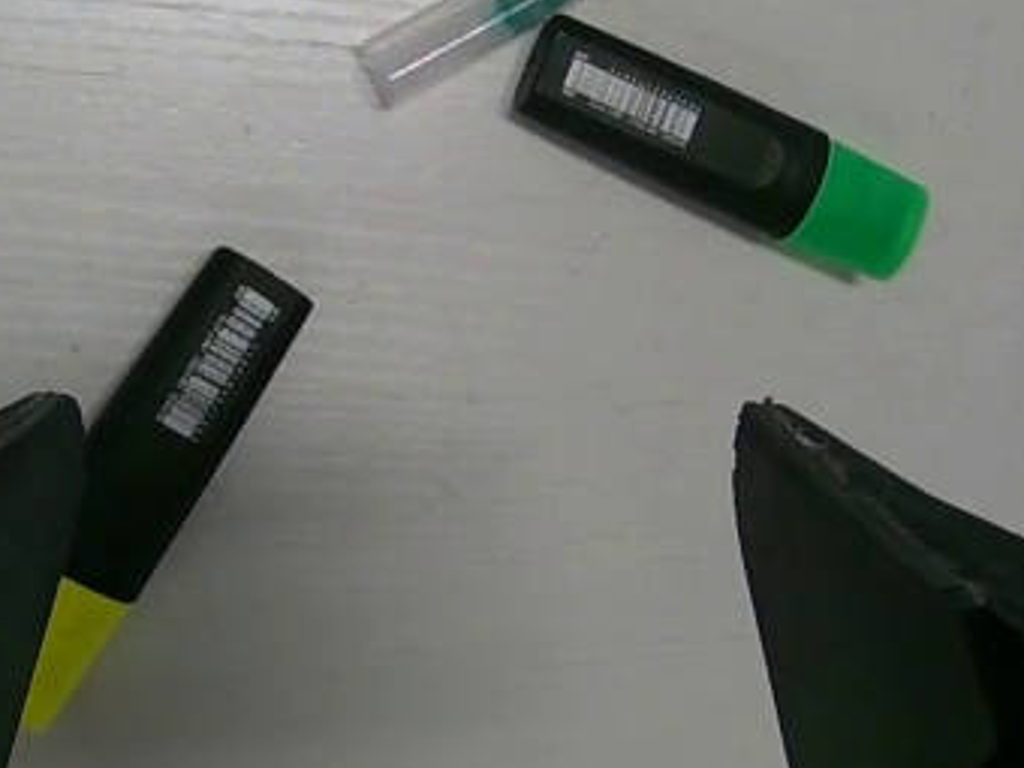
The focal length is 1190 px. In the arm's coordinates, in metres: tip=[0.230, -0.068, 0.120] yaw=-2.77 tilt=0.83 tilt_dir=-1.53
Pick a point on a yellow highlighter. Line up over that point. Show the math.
Yellow highlighter: pixel (188, 393)
Spot straight below the gripper: (258, 322)
Offset right in the image ≈ -0.015 m
Offset up in the image ≈ -0.014 m
Image right, in the arm's axes = (cos(yaw), sin(yaw)) = (cos(-2.77), sin(-2.77)) = (-0.932, -0.363)
Image up, in the arm's axes = (-sin(yaw), cos(yaw)) = (0.363, -0.932)
Move = offset right × image right + offset up × image up = -0.015 × (-0.932, -0.363) + (-0.014) × (0.363, -0.932) = (0.009, 0.018) m
Target = tip + move = (0.230, -0.068) + (0.009, 0.018) = (0.239, -0.050) m
Distance to move = √(0.009² + 0.018²) = 0.02012 m
Lined up before moving (within 0.02 m)? 0.02012 ≥ 0.02, so no
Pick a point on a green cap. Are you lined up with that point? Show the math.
Green cap: pixel (865, 218)
Spot straight below the gripper: (258, 322)
Offset right in the image ≈ 0.143 m
Offset up in the image ≈ 0.019 m
Image right, in the arm's axes = (cos(yaw), sin(yaw)) = (cos(-2.77), sin(-2.77)) = (-0.932, -0.363)
Image up, in the arm's axes = (-sin(yaw), cos(yaw)) = (0.363, -0.932)
Move = offset right × image right + offset up × image up = 0.143 × (-0.932, -0.363) + 0.019 × (0.363, -0.932) = (-0.126, -0.070) m
Target = tip + move = (0.230, -0.068) + (-0.126, -0.070) = (0.104, -0.138) m
Distance to move = √((-0.126)² + (-0.070)²) = 0.144 m
Lined up (within 0.02 m)? 0.144 ≥ 0.02, so no
